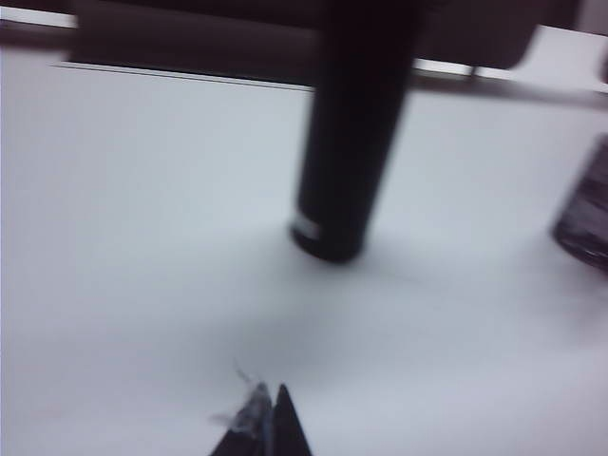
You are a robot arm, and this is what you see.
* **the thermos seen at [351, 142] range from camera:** 26.9 cm.
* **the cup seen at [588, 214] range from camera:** 37.6 cm.
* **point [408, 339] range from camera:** 27.9 cm.
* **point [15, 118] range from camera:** 40.3 cm.
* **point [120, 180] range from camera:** 35.7 cm.
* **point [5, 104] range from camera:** 42.1 cm.
